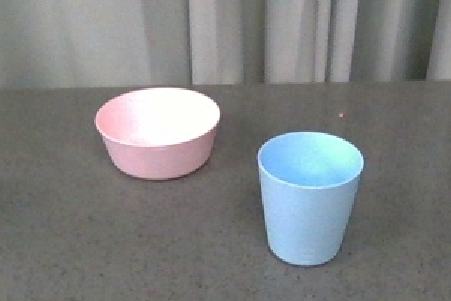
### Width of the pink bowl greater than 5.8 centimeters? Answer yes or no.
Yes.

